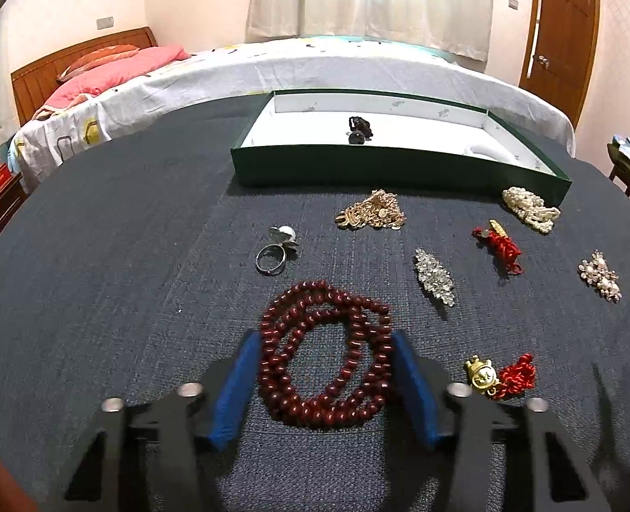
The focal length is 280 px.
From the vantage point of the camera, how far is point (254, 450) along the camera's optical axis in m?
0.09

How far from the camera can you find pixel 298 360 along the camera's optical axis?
11.7 cm

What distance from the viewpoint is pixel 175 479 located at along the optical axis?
3.9 cm

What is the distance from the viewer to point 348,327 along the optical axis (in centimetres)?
12.8

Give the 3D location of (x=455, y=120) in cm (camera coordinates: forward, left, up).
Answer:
(34.1, -20.6, 20.6)

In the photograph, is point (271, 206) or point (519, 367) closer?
point (519, 367)

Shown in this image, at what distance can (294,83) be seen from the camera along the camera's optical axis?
0.51 metres

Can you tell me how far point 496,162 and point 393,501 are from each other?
9.29 inches

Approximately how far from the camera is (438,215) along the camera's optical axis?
0.618 feet

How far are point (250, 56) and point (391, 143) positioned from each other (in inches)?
24.88

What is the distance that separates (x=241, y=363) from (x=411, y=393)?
5.9 centimetres

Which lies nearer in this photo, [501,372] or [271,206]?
[501,372]

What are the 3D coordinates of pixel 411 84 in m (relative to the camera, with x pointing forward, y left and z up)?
(0.485, -0.199, 0.367)

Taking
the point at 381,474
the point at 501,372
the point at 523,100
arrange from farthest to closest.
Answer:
the point at 523,100
the point at 501,372
the point at 381,474

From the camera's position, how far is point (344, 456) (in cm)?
8.7

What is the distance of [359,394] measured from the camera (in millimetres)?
103

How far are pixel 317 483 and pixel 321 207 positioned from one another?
165 mm

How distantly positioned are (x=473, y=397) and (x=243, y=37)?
2176mm

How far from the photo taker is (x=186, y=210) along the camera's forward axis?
0.646 feet

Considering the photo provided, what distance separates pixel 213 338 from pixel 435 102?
39.9cm

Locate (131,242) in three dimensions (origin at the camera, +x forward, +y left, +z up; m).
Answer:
(0.175, 0.137, 0.011)

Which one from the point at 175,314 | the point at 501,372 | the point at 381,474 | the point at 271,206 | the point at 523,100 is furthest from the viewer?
the point at 523,100

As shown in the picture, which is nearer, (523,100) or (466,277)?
(466,277)
